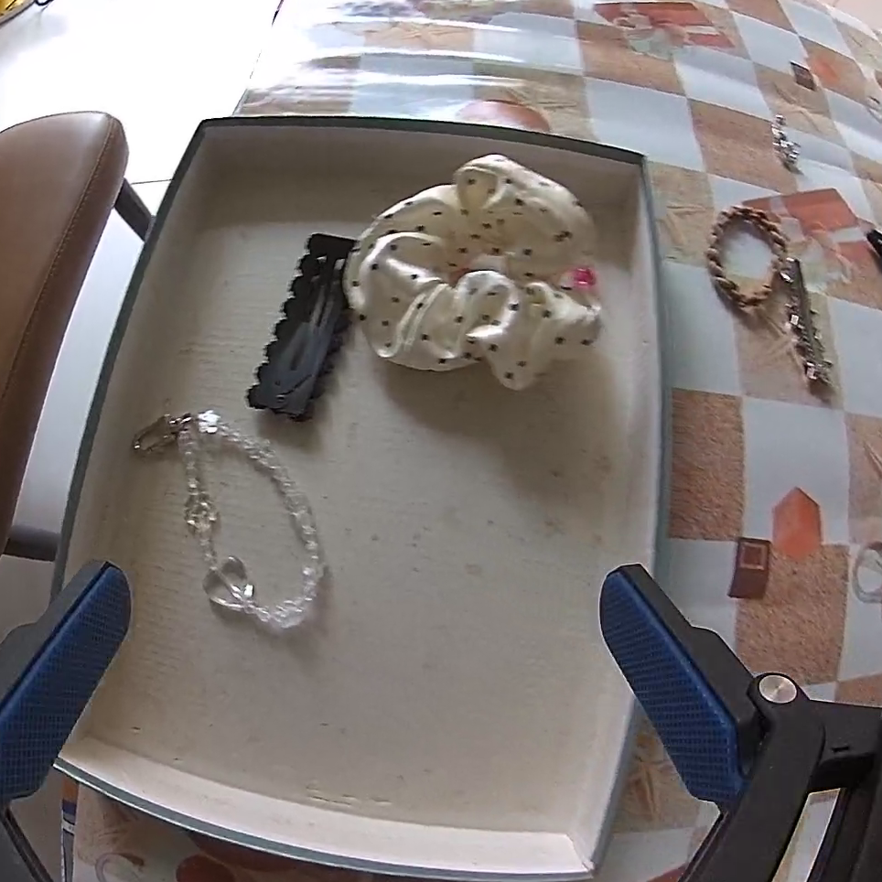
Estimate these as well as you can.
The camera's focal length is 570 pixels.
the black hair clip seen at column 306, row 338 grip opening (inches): 1.1
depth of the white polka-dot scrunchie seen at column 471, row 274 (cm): 20.1
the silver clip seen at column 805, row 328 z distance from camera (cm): 20.9
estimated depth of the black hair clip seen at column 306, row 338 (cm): 22.7
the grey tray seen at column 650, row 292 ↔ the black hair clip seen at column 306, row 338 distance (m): 0.140
